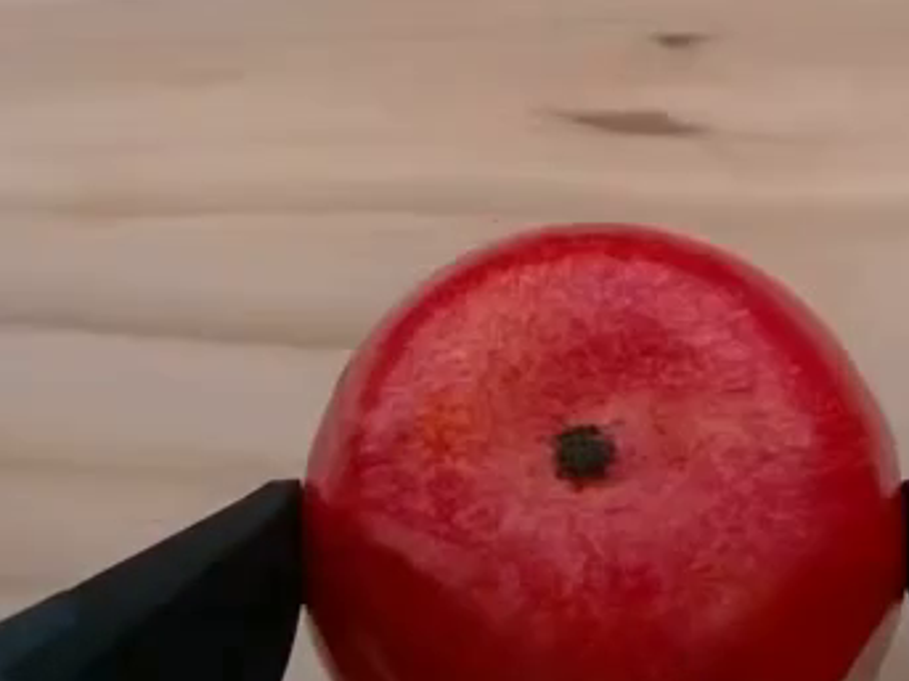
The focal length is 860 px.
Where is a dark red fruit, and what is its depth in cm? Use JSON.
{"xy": [608, 547], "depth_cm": 8.3}
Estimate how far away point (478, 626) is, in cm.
8.3
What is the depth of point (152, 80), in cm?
20.3
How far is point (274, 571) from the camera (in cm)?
9.2
